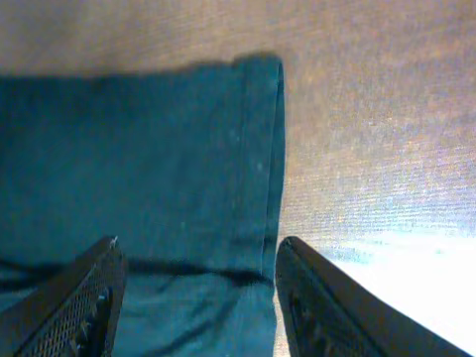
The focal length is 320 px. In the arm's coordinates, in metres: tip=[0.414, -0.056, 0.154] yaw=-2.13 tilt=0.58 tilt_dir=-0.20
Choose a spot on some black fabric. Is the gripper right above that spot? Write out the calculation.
Black fabric: at (40, 164)
Going straight down, the gripper lands at: (246, 244)
Offset right in the image ~ -0.185 m
Offset up in the image ~ 0.067 m
Image right, in the arm's axes = (cos(yaw), sin(yaw)) = (cos(-2.13), sin(-2.13)) = (-0.531, -0.848)
Image up, in the arm's axes = (-sin(yaw), cos(yaw)) = (0.848, -0.531)
Move = offset right * image right + offset up * image up = -0.185 * (-0.531, -0.848) + 0.067 * (0.848, -0.531) = (0.155, 0.121) m
New position = tip + move = (0.414, -0.056) + (0.155, 0.121) = (0.569, 0.065) m
Distance to move = sqrt(0.155**2 + 0.121**2) = 0.197 m
Lined up (within 0.02 m)? 0.197 >= 0.02, so no
